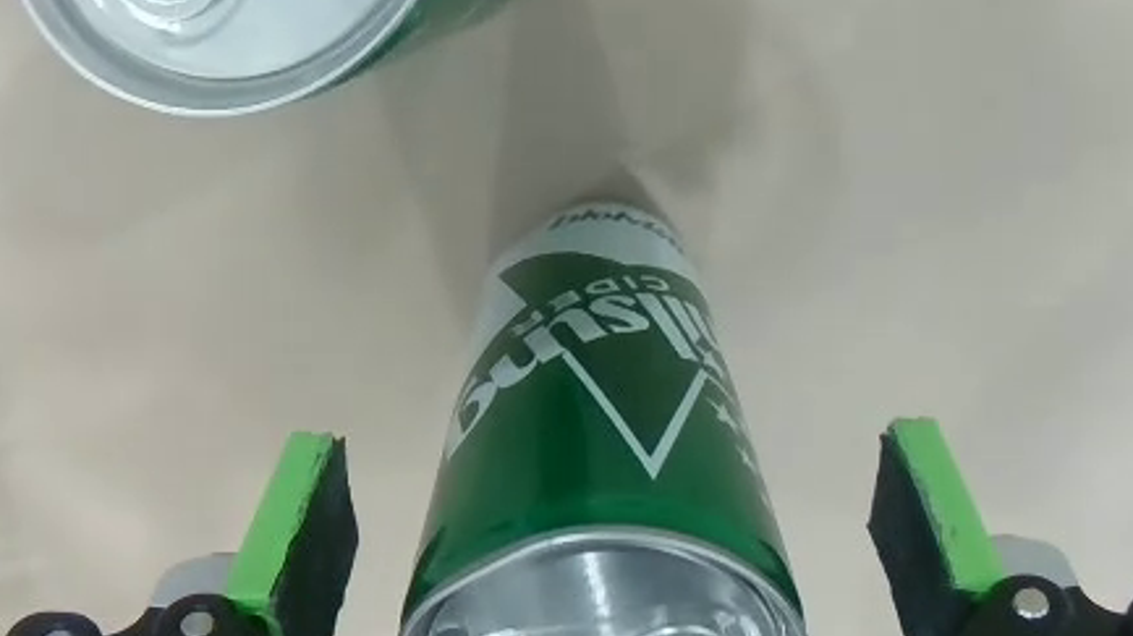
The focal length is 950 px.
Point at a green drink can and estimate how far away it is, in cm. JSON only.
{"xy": [600, 621], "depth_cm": 10.0}
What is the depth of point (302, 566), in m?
0.109
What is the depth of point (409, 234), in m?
0.231
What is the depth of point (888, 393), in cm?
23.6
